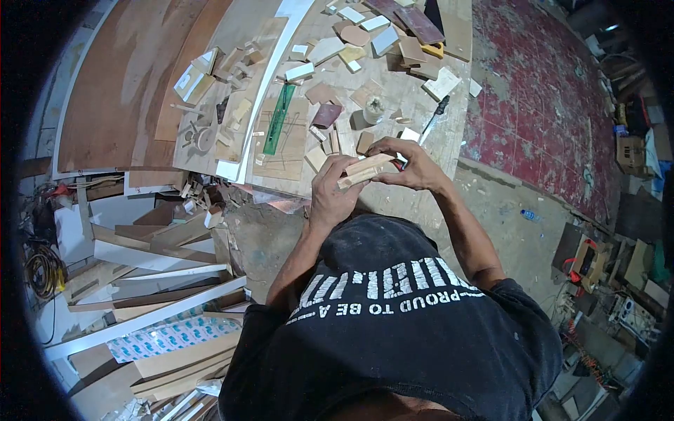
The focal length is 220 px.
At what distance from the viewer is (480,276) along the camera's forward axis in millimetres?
359

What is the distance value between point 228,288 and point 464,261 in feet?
5.80

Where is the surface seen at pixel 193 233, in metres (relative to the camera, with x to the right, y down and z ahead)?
(-1.223, 0.122, 1.381)

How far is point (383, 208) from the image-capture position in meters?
0.70

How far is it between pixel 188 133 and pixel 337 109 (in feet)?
1.72

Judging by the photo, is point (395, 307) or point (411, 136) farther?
point (411, 136)

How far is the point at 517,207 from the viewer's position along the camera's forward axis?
1327mm

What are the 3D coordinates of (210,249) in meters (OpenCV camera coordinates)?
(-1.158, 0.266, 1.523)

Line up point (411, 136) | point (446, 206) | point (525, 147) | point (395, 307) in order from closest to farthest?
point (395, 307)
point (446, 206)
point (411, 136)
point (525, 147)

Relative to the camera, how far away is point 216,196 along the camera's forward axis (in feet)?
4.85

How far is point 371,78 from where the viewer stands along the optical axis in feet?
1.99

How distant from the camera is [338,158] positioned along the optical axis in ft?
1.17

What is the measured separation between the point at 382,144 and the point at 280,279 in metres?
0.31

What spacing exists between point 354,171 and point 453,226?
0.716ft

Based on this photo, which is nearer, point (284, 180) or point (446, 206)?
point (446, 206)

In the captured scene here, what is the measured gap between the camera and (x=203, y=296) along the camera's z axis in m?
1.31

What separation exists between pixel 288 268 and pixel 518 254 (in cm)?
187.3

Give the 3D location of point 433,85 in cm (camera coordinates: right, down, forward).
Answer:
(28.3, -44.1, 58.3)

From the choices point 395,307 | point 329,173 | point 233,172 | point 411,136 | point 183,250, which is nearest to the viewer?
point 395,307

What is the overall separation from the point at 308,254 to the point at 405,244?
6.82 inches

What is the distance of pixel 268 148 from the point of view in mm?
671

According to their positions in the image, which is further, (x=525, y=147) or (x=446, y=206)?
(x=525, y=147)

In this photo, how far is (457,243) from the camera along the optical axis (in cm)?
39.5
